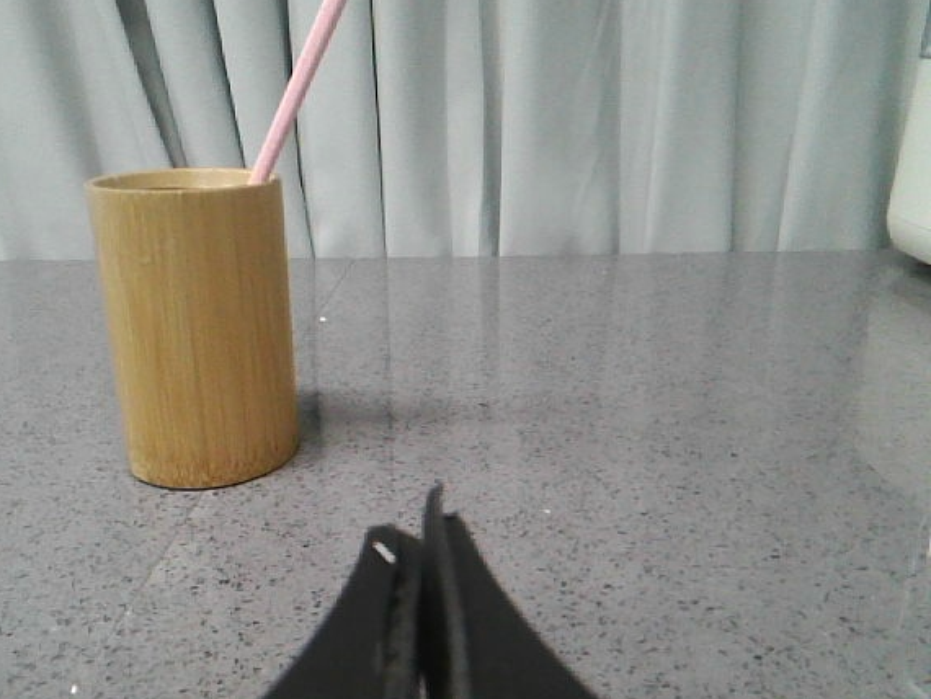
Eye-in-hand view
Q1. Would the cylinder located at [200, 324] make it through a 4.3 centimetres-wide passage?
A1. no

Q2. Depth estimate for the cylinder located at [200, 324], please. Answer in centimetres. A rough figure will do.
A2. Estimated at 33 centimetres.

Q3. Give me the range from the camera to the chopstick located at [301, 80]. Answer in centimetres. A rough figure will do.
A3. Approximately 32 centimetres.

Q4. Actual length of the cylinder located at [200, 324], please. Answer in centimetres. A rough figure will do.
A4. It comes to about 15 centimetres.

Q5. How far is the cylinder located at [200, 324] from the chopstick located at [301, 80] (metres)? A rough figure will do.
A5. They're about 0.11 metres apart.

